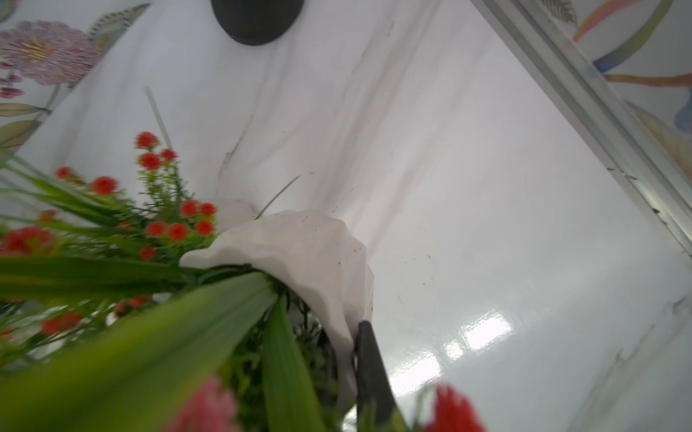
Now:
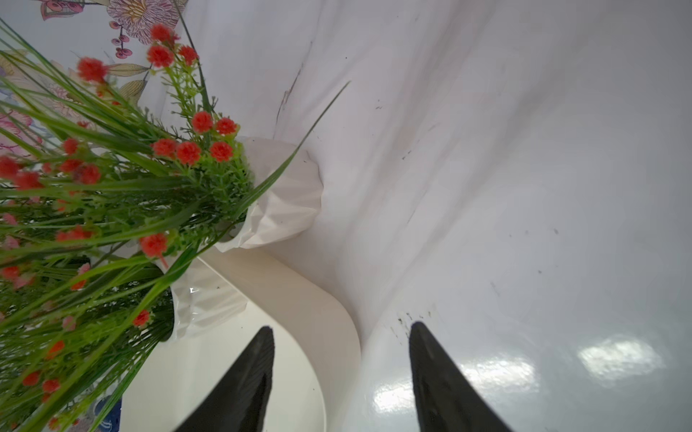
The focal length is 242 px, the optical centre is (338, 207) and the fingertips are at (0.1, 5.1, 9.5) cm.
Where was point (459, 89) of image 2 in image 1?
[367, 165]
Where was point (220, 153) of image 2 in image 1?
[204, 230]
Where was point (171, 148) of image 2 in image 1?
[161, 229]
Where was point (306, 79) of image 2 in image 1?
[247, 144]
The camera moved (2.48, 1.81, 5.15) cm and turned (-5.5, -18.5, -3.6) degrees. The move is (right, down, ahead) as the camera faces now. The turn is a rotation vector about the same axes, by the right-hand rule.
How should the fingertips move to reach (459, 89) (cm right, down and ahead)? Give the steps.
Match in image 1: (367, 165)
Lens distortion: small, but non-square pixels can throw off triangulation
Depth ≈ 16.8 cm
Right of the camera ≈ 8.4 cm
Down from the camera ≈ -7.6 cm
Offset = (right, down, depth) - fingertips = (8.4, -7.6, 16.8) - (0.1, 5.1, 9.5) = (8.3, -12.7, 7.3) cm
If I closed now, would that point be between the fingertips? no
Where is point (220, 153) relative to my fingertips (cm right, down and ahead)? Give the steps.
Match in image 1: (204, 230)
Lens distortion: small
Without the rotation = (204, 230) rotated by (5.5, 18.5, 3.6) degrees = (293, 200)
Shift in x = 293 - 220 = 73 px
Pixels from centre = 293 - 338 = -45 px
Depth = (focal length * move right - pixels from centre * move ahead) / shift = (242 * 2.48 - (-45) * 5.15) / 73 = (600.16 - (-231.75)) / 73 = 831.91 / 73 = 11.4 cm
Right of the camera ≈ -5.6 cm
Down from the camera ≈ -2.3 cm
Offset = (right, down, depth) - fingertips = (-5.6, -2.3, 11.4) - (0.1, 5.1, 9.5) = (-5.7, -7.4, 1.9) cm
If I closed now, would that point be between the fingertips? no
